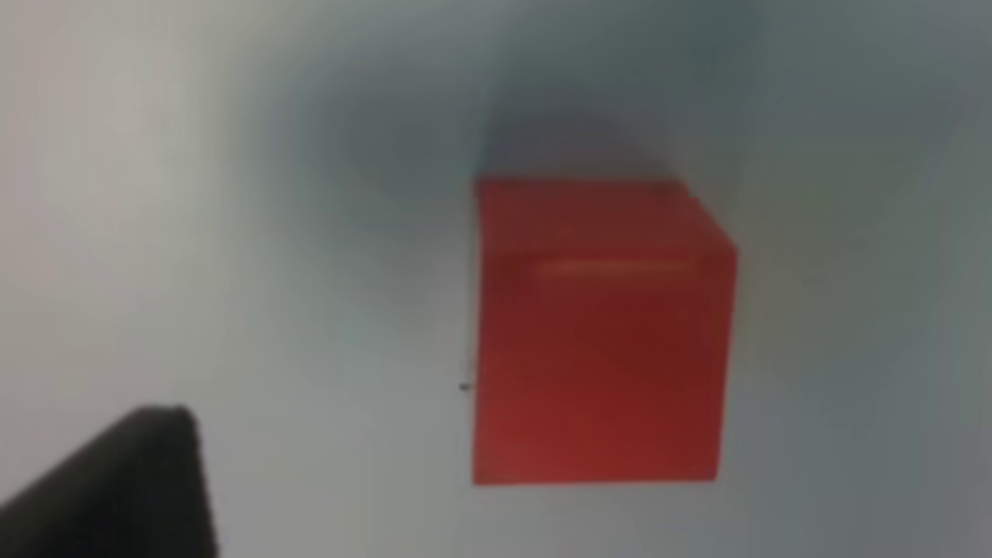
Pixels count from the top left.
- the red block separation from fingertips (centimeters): 5.3
